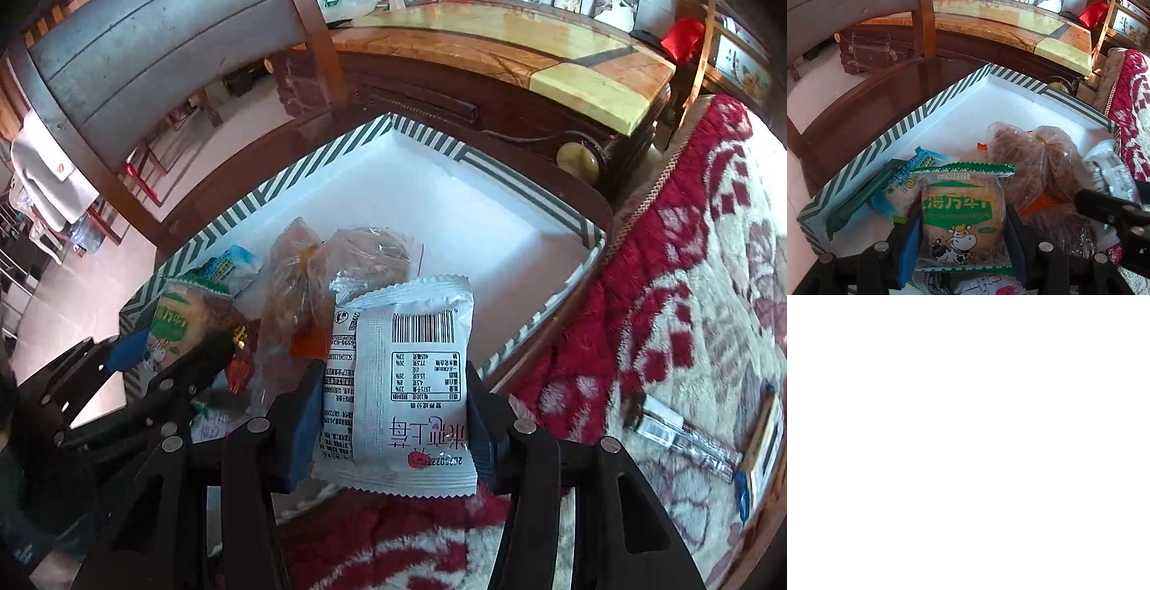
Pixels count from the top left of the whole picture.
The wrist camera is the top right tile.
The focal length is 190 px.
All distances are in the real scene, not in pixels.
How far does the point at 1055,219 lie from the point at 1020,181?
39 millimetres

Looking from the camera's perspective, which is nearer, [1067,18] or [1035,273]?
[1035,273]

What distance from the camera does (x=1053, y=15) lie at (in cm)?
120.1

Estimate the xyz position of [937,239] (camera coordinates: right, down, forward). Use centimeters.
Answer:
(-1.6, 4.6, 8.9)

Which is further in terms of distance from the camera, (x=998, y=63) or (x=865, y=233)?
(x=998, y=63)

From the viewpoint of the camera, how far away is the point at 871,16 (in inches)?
9.42

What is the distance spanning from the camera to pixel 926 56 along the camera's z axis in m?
0.372

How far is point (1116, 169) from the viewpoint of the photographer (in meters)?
0.123

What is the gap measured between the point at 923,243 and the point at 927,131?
0.507 ft

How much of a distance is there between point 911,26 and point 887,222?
0.735 m

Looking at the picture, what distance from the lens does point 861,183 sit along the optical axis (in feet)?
0.561

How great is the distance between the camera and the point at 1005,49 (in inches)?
20.33

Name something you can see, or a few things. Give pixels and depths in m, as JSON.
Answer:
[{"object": "striped box", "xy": [934, 106], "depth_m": 0.224}, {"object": "blue packet", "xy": [902, 191], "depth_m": 0.153}, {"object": "green cake packet", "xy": [962, 214], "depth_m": 0.098}]

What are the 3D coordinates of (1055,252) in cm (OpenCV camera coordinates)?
(3.7, 4.4, 6.8)

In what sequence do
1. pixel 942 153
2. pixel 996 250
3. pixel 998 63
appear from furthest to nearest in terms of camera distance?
pixel 998 63
pixel 942 153
pixel 996 250

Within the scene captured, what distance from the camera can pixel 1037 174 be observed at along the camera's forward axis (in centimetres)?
13.6

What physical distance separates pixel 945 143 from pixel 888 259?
15.9 cm

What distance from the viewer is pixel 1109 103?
0.357 metres
